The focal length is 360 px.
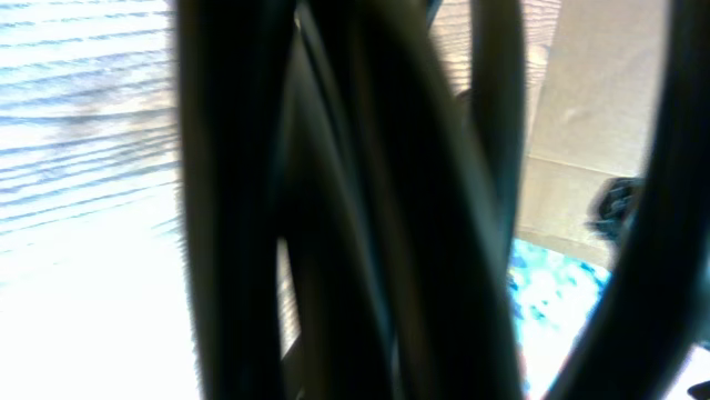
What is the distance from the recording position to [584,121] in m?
0.743

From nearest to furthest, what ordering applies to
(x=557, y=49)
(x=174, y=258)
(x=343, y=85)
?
(x=343, y=85), (x=174, y=258), (x=557, y=49)

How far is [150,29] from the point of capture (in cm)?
17.9

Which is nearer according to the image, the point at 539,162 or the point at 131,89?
the point at 131,89

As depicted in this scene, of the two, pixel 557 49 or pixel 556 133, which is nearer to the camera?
pixel 557 49

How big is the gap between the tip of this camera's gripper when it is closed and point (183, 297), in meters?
0.188

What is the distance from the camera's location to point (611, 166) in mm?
737

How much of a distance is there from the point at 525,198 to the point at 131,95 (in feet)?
2.852

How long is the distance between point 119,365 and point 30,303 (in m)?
0.068

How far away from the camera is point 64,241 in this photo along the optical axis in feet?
0.583

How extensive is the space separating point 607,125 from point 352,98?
0.787 metres

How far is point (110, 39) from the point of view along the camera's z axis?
167 millimetres

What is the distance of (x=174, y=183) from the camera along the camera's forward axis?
21.3 centimetres

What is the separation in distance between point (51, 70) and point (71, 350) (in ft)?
0.479

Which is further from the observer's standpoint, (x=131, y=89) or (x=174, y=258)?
(x=174, y=258)

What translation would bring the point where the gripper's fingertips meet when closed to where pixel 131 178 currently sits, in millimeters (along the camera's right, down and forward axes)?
(-120, -46, 98)

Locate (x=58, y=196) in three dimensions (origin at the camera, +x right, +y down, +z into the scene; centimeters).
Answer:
(-14.2, -0.2, 17.0)

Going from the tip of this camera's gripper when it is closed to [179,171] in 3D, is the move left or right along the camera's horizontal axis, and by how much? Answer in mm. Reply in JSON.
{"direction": "left", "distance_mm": 103}

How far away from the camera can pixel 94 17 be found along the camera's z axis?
6.33 inches

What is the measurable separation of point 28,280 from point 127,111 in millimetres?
93

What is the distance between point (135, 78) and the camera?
0.180 m

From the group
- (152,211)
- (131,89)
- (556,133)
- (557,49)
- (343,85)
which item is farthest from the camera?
(556,133)

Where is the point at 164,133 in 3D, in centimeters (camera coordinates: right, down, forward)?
(-10.7, -3.7, 20.0)

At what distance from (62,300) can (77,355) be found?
3.7 cm

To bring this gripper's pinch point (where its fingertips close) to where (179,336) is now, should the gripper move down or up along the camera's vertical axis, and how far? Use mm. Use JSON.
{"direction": "down", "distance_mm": 60}

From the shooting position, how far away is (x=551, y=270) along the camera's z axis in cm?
90.6

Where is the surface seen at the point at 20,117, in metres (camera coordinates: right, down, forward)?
(-0.143, -0.035, 0.152)
